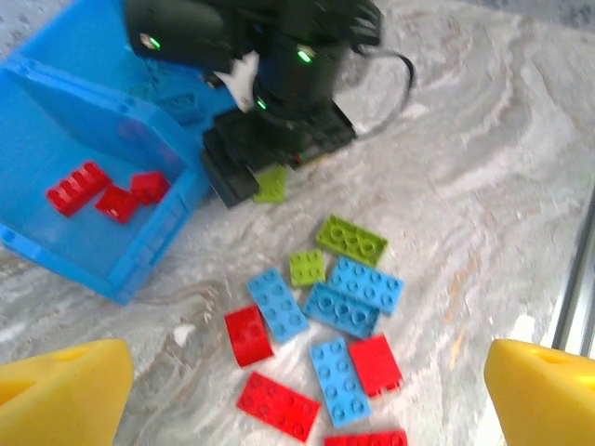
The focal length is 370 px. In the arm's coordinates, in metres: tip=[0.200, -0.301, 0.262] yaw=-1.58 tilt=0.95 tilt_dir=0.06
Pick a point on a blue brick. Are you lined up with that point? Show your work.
Blue brick: pixel (348, 404)
Spot straight below the gripper: (334, 403)
Offset right in the picture ≈ 0.012 m
Offset up in the picture ≈ -0.001 m
Picture right, in the arm's axes = (cos(yaw), sin(yaw)) = (cos(-1.58), sin(-1.58)) = (-0.009, -1.000)
Picture up, in the arm's axes = (-sin(yaw), cos(yaw)) = (1.000, -0.009)
Move = offset right · picture right + offset up · picture up = 0.012 · (-0.009, -1.000) + (-0.001) · (1.000, -0.009) = (-0.001, -0.012) m
Target = tip + move = (0.200, -0.301) + (-0.001, -0.012) = (0.199, -0.313) m
Length of the move = √((-0.001)² + (-0.012)²) = 0.012 m
Lined up (within 0.02 m)? 0.012 < 0.02, so yes
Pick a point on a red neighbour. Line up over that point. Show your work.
Red neighbour: pixel (267, 400)
Spot straight below the gripper: (334, 403)
Offset right in the picture ≈ -0.054 m
Offset up in the picture ≈ 0.004 m
Picture right, in the arm's axes = (cos(yaw), sin(yaw)) = (cos(-1.58), sin(-1.58)) = (-0.009, -1.000)
Picture up, in the arm's axes = (-sin(yaw), cos(yaw)) = (1.000, -0.009)
Move = offset right · picture right + offset up · picture up = -0.054 · (-0.009, -1.000) + 0.004 · (1.000, -0.009) = (0.004, 0.054) m
Target = tip + move = (0.200, -0.301) + (0.004, 0.054) = (0.204, -0.247) m
Length of the move = √(0.004² + 0.054²) = 0.054 m
Lined up to begin with (within 0.02 m)? 0.054 ≥ 0.02, so no
